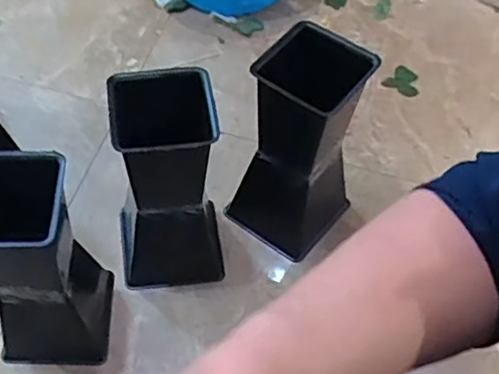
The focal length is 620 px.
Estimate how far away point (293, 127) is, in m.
0.795
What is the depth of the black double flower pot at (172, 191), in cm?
83.0
